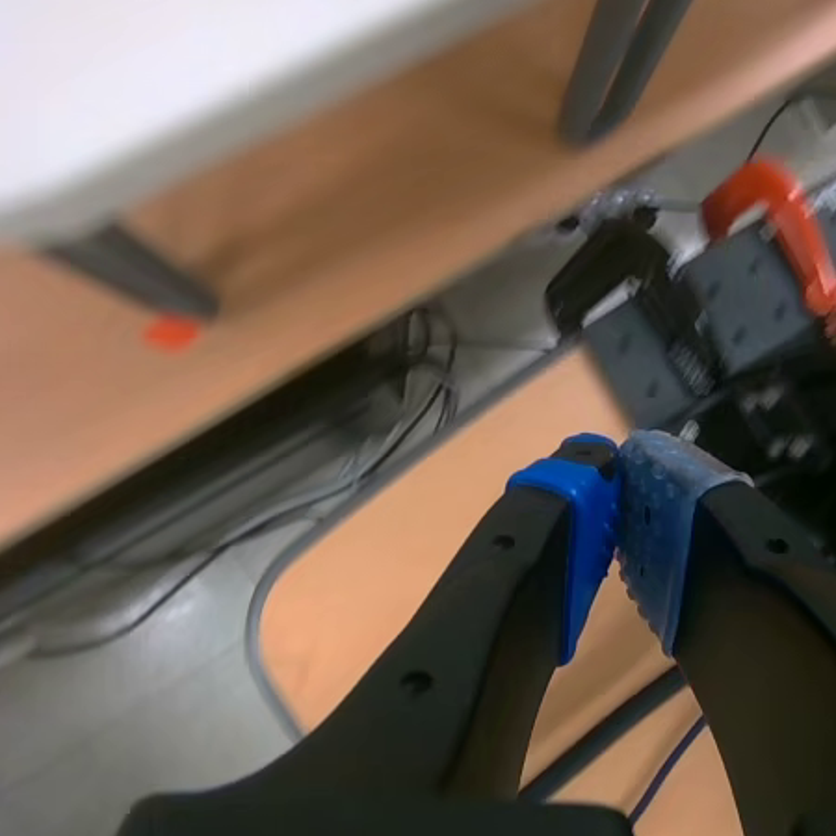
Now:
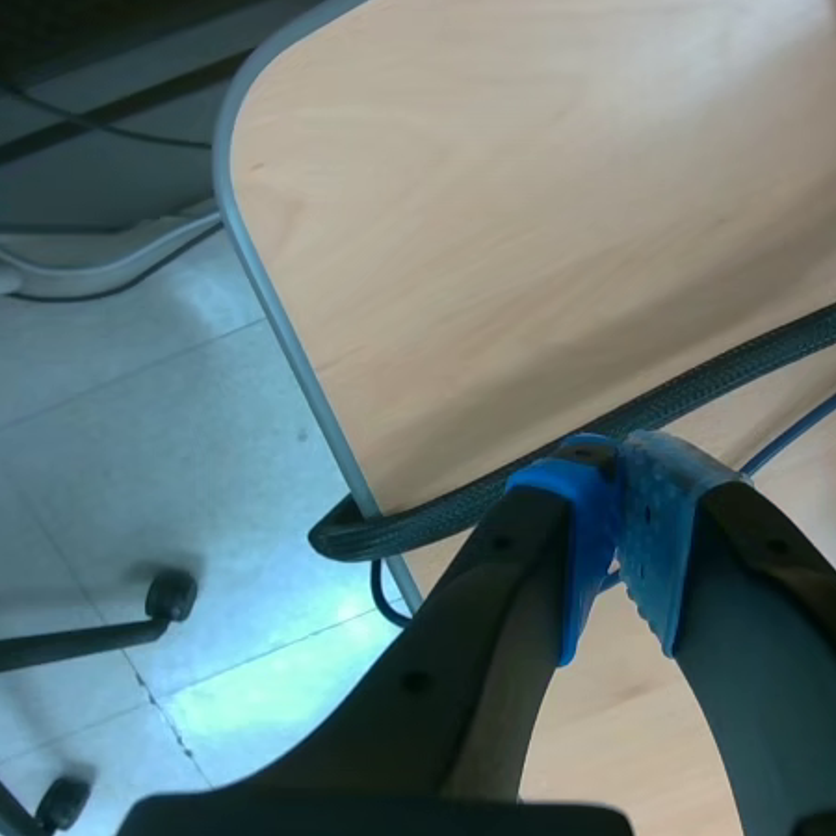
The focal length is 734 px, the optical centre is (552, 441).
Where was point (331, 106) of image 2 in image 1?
[322, 594]
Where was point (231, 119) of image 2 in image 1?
[256, 616]
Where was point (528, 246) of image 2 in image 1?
hidden
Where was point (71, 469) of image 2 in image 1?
[83, 813]
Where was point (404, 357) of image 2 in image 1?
hidden
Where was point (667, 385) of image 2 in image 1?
[580, 739]
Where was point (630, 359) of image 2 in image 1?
[554, 715]
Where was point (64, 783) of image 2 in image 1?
out of view
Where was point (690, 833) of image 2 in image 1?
out of view
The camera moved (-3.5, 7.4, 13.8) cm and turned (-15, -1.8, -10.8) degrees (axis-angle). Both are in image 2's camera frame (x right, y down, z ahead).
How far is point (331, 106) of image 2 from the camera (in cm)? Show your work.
In image 1: (322, 594)
Lens distortion: small
Without the rotation = (322, 594) rotated by (15, 1.8, 10.8) degrees = (344, 358)
Shift in y = 358 − 106 = 252 px
Pixels from centre = 358 − 441 = -83 px
Depth = (focal length × move down − pixels from centre × move ahead) / shift = (734 × 7.4 − (-83) × 13.8) / 252 = (5431.6 − (-1145.4)) / 252 = 6577 / 252 = 26.1 cm
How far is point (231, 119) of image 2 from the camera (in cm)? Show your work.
In image 1: (256, 616)
Lens distortion: small
Without the rotation = (256, 616) rotated by (15, 1.8, 10.8) degrees = (279, 367)
Shift in y = 367 − 119 = 248 px
Pixels from centre = 367 − 441 = -74 px
Depth = (focal length × move down − pixels from centre × move ahead) / shift = (734 × 7.4 − (-74) × 13.8) / 248 = (5431.6 − (-1021.2)) / 248 = 6452.8 / 248 = 26.0 cm
